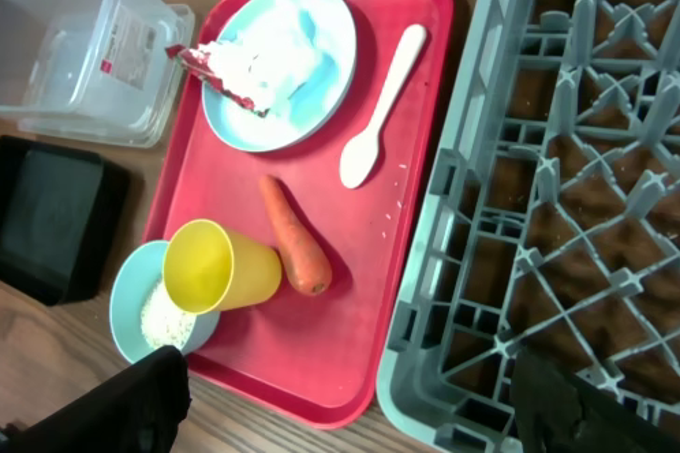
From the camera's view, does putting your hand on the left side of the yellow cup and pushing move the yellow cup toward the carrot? yes
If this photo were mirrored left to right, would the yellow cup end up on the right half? yes
